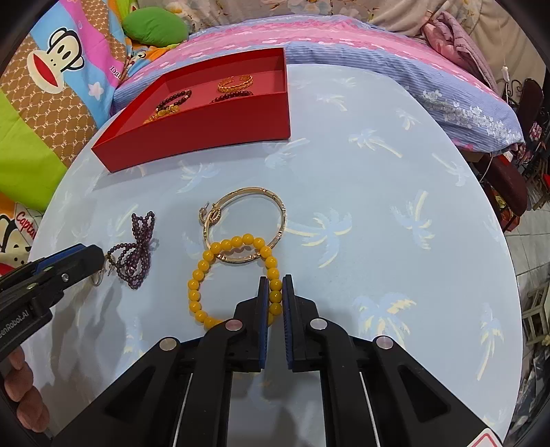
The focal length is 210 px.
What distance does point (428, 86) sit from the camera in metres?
0.303

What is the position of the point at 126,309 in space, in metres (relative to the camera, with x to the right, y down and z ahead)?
(-0.115, 0.061, 0.127)

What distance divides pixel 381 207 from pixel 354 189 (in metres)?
0.025

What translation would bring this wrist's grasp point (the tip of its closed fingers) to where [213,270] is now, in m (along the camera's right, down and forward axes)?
(-0.042, -0.011, 0.008)

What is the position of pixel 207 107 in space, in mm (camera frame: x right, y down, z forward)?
(-59, -107, 154)

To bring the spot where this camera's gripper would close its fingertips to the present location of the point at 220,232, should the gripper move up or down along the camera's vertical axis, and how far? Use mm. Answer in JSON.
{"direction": "up", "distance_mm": 36}

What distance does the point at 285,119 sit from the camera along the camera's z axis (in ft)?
0.556

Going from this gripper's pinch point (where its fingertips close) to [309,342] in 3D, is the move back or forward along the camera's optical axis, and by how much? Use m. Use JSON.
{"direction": "back", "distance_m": 0.057}

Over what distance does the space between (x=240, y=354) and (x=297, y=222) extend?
100mm

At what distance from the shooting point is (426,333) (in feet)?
0.323

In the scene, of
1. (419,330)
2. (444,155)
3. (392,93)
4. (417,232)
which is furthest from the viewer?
(392,93)

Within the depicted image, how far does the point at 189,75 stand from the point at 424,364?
505 mm

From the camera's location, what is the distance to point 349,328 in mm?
110

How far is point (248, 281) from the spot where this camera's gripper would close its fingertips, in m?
0.019

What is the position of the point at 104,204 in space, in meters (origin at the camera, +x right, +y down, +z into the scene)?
(-0.200, -0.032, 0.188)

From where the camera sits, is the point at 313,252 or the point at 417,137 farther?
the point at 417,137

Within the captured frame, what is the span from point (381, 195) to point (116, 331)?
0.236 meters

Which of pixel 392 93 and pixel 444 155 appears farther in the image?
pixel 392 93

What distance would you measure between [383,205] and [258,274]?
0.105 meters

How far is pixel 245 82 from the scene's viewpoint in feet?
0.878

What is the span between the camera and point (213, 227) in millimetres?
154

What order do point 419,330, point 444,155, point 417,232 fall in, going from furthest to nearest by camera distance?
point 444,155
point 417,232
point 419,330

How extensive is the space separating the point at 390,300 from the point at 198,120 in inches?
8.18

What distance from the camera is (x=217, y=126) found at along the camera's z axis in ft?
0.571

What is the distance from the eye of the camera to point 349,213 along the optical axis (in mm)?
146

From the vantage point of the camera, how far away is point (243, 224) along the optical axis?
0.152 metres
